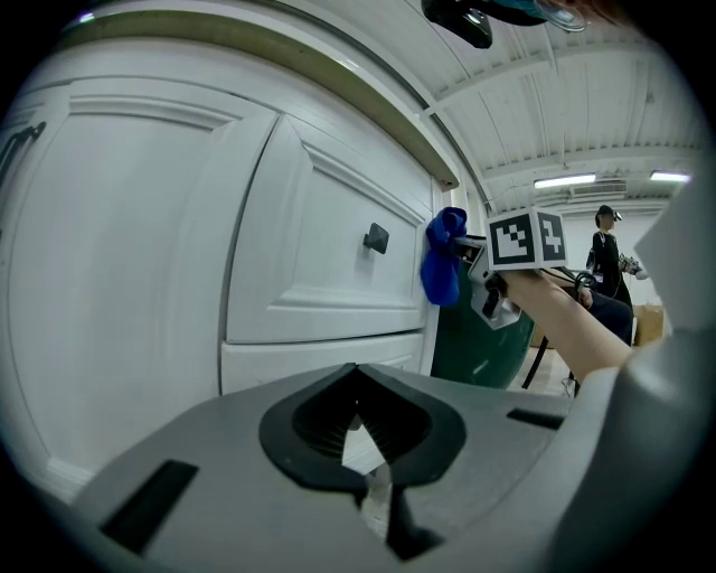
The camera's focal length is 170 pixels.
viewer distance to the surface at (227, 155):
0.10 m
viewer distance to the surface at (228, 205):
0.11 m
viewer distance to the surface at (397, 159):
0.24 m
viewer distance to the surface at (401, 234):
0.25 m
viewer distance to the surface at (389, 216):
0.23 m
